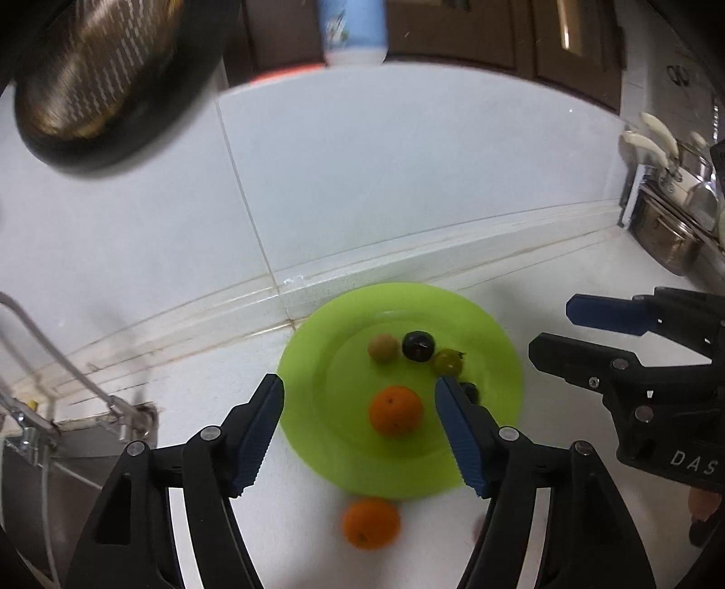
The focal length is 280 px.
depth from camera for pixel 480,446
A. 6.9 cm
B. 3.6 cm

A.

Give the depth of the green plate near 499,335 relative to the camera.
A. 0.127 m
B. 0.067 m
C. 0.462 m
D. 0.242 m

D.

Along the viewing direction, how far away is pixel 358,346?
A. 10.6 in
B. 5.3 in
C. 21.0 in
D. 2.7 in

A.

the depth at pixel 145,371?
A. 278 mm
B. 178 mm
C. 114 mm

A.

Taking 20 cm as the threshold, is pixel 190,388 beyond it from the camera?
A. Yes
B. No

A.

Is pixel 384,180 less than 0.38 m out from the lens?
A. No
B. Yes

B.

